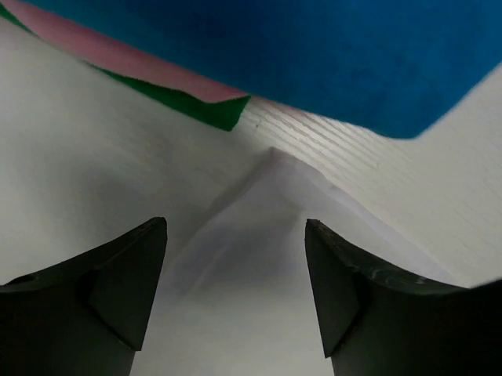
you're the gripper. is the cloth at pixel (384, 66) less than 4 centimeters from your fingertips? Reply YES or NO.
NO

